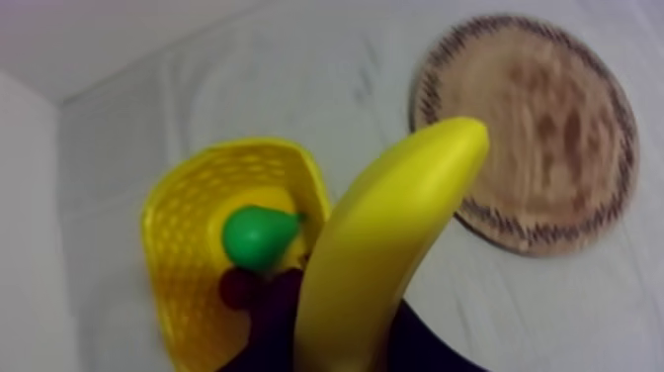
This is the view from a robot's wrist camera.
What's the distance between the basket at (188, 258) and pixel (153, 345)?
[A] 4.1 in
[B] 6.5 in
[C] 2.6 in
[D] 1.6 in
B
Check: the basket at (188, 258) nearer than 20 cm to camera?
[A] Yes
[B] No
B
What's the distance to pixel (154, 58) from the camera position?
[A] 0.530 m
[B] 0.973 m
A
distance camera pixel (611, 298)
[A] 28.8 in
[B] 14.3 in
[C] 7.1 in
B
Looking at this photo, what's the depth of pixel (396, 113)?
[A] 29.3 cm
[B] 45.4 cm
B
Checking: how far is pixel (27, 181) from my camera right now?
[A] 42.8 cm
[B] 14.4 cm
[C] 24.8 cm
A
